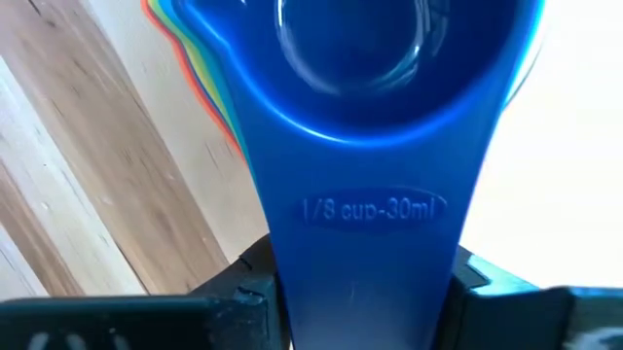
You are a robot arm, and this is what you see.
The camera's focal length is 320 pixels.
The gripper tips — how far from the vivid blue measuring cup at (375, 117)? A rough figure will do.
I estimate 6cm.
